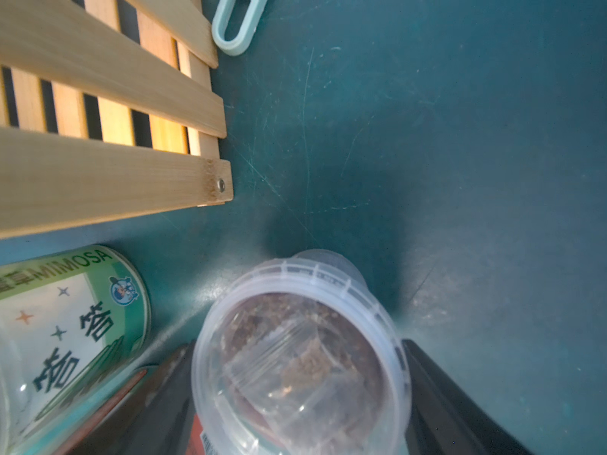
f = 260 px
Of the MIMOSA jar located at (63, 315) and the surface at (122, 235), the camera is farther from the surface at (122, 235).
The depth of the bench located at (476, 157) is 12.5 centimetres.
Between the surface at (526, 242) and the surface at (49, 96), the lens is nearest to the surface at (526, 242).
The estimated depth of the surface at (290, 274) from the camera is 7.8 centimetres.
Judging by eye, the surface at (415, 31) is 12.2 centimetres from the camera.
